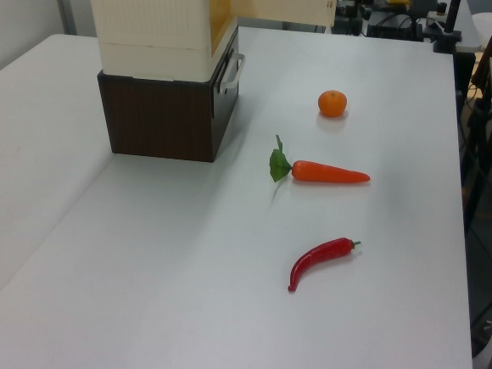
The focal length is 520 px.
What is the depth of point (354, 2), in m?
1.010
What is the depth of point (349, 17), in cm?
103.3
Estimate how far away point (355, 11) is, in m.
1.020
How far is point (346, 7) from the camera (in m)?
1.019
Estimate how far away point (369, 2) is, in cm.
108.9
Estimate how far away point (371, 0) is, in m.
1.084
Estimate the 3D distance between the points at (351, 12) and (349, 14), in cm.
0.7
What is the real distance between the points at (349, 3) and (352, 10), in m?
0.014
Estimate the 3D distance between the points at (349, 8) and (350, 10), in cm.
0.6
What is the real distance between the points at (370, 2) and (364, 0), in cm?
1.4
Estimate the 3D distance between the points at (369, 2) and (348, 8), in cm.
10.1
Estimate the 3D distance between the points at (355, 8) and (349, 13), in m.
0.014
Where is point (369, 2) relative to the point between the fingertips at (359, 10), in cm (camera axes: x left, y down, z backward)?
-2.8, -2.4, -2.5
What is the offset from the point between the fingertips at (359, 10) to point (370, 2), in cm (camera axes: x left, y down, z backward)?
-3.0, -2.3, -2.4
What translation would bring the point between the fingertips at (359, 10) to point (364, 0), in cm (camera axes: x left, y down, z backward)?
-1.8, -3.0, -2.8
